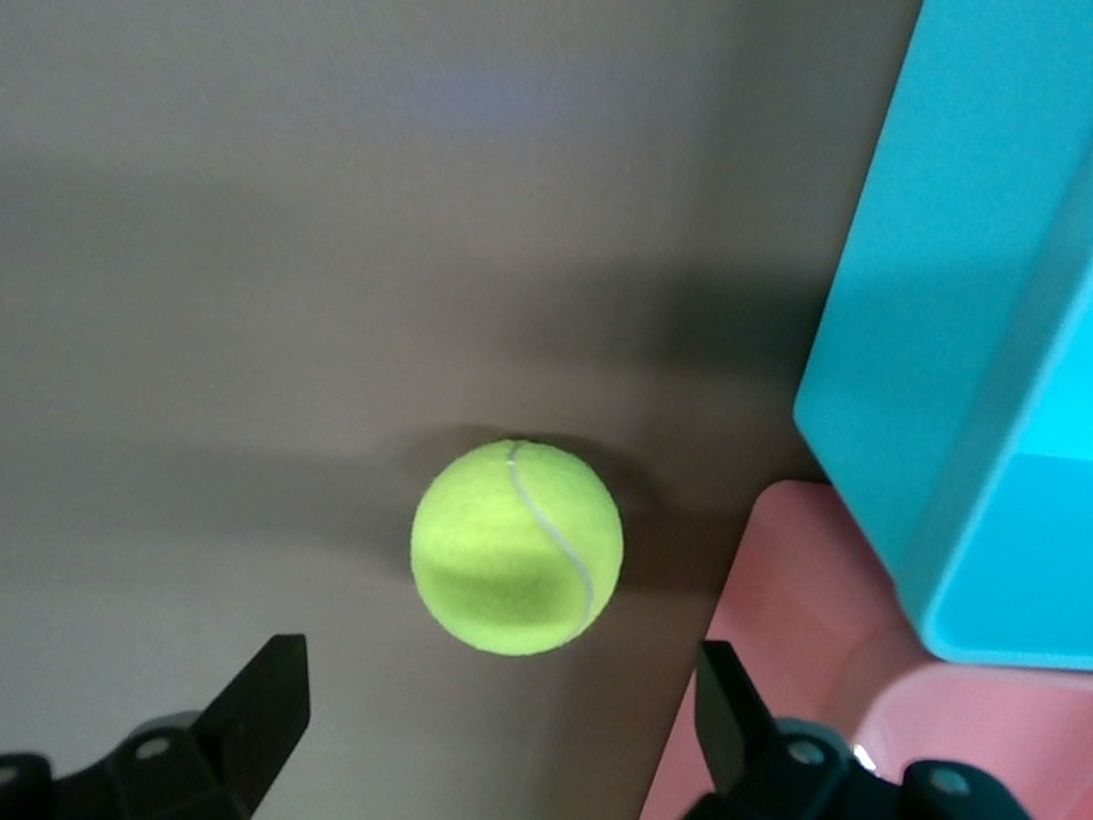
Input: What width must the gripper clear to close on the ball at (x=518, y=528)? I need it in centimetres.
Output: 6.4
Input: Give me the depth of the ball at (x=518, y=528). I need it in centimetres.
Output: 18.6
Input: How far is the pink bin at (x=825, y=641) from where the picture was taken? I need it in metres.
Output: 0.175
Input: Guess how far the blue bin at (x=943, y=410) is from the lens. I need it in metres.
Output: 0.143
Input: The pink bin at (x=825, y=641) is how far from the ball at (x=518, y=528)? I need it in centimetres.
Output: 8.8
